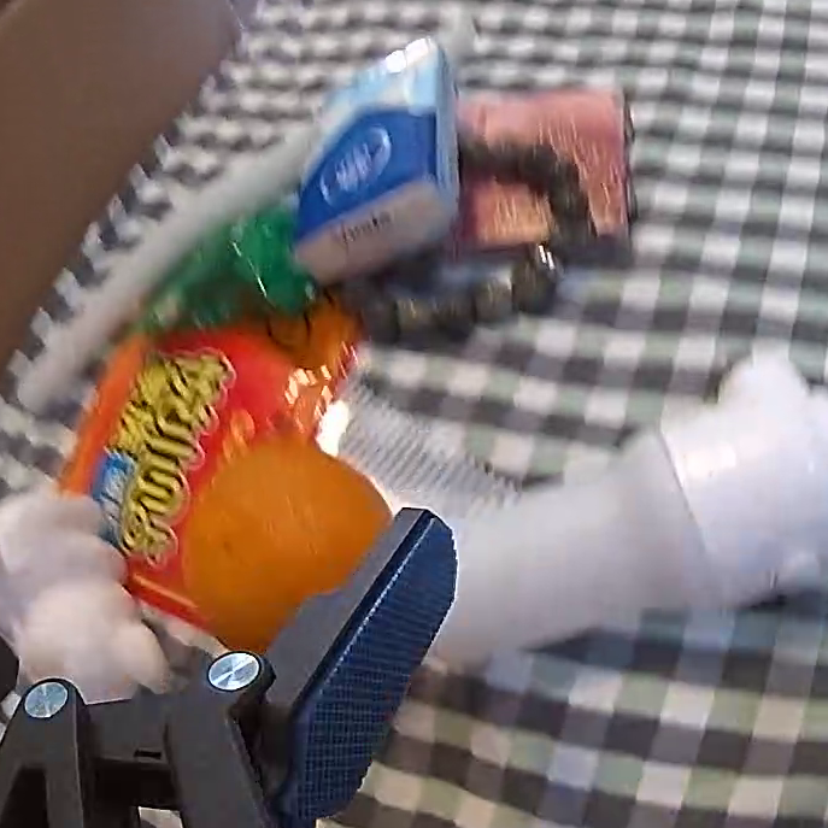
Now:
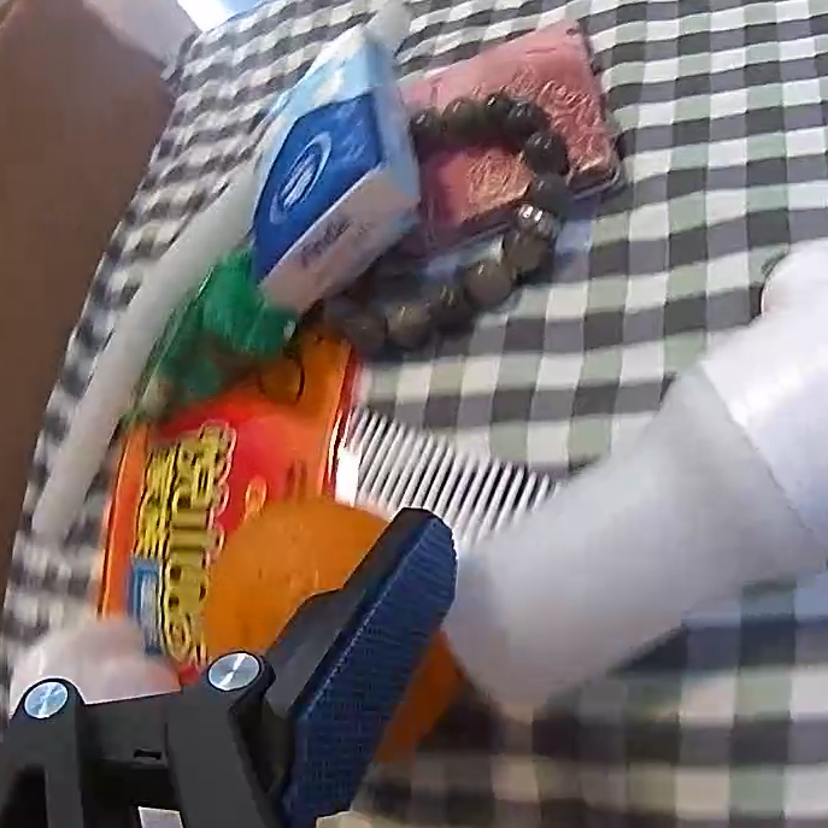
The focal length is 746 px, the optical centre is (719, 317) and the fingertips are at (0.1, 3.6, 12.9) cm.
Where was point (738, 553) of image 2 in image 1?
[655, 585]
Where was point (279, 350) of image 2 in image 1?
[298, 308]
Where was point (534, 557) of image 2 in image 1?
[489, 555]
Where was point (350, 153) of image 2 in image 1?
[405, 161]
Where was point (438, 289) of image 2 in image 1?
[448, 295]
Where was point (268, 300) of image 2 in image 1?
[297, 262]
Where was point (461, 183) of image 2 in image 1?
[490, 209]
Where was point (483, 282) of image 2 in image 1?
[490, 303]
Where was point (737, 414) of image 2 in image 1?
[680, 477]
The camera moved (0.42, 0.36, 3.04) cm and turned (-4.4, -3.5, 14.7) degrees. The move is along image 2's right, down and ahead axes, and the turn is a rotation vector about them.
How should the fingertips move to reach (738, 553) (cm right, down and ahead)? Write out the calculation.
Match in image 1: (655, 585)
Lens distortion: too large to triangulate
Depth ≈ 11.1 cm
Right of the camera = (x − centre x) × depth / focal length = (738 − 719) × 11.1 / 746 = 0.3 cm
Down from the camera = (y − centre y) × depth / focal length = (553 − 317) × 11.1 / 746 = 3.5 cm
Offset = (right, down, depth) − fingertips = (0.3, 3.5, 11.1) − (0.1, 3.6, 12.9) = (0.2, -0.1, -1.8) cm
Between the fingers? yes
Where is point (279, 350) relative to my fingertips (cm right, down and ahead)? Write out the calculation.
Match in image 1: (298, 308)
Lens distortion: large, but it has little effect on this depth
With the camera's turn undone = (298, 308) rotated by (4.4, 3.5, -14.7) degrees = (360, 350)
Shift in x = 360 − 279 = 81 px
Pixels from centre = 360 − 719 = -359 px
Depth = (focal length × move right − pixels from centre × move ahead) / shift = (746 × 0.42 − (-359) × 3.04) / 81 = (313.32 − (-1091.36)) / 81 = 1404.68 / 81 = 17.3 cm
Right of the camera ≈ -11.7 cm
Down from the camera ≈ 0.9 cm
Offset = (right, down, depth) − fingertips = (-11.7, 0.9, 17.3) − (0.1, 3.6, 12.9) = (-11.8, -2.7, 4.4) cm
Between the fingers? no
